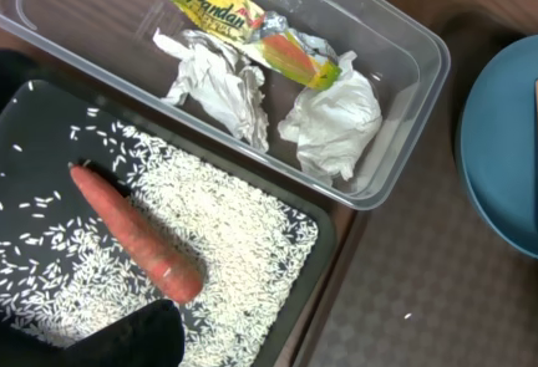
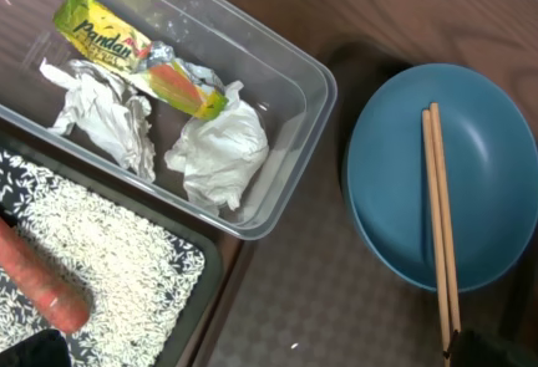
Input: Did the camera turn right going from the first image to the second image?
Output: yes
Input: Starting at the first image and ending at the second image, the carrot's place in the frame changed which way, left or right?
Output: left
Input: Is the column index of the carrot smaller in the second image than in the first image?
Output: yes
